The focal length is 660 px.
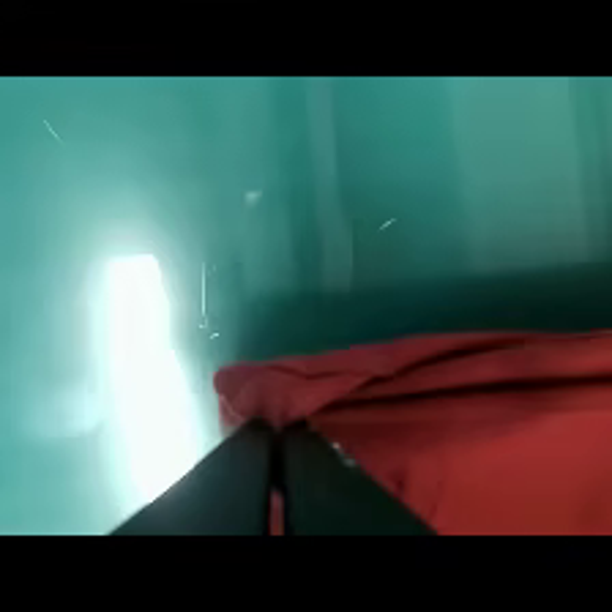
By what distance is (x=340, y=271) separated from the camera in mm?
383

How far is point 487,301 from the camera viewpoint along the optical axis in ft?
1.27

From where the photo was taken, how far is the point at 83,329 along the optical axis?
1.228 ft

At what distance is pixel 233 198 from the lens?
379 millimetres

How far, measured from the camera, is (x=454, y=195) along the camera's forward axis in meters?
0.39

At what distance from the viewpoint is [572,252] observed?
15.35 inches

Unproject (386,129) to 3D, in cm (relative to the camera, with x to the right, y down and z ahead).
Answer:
(5.9, -11.0, 38.4)

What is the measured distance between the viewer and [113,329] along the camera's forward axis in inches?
14.78

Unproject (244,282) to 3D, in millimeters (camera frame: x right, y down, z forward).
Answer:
(-24, -20, 379)

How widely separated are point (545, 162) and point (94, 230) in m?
0.27

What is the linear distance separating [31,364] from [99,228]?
0.285 feet

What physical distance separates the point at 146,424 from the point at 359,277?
0.15m

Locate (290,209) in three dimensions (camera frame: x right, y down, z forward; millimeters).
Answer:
(3, -62, 381)

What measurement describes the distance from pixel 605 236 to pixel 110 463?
1.041 ft

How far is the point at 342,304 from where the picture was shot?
383mm

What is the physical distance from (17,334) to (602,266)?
344mm

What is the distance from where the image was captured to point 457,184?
0.39 metres

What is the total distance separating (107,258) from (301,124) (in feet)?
0.45
